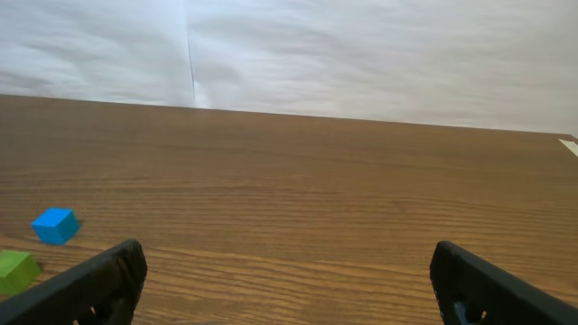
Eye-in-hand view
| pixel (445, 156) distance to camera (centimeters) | 51.2 |
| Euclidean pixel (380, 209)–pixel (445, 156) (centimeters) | 21.2 |
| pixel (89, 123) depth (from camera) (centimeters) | 56.0 |
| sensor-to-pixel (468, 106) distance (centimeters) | 59.8 |
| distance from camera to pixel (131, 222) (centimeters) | 34.6 |
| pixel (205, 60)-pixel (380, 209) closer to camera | pixel (380, 209) |
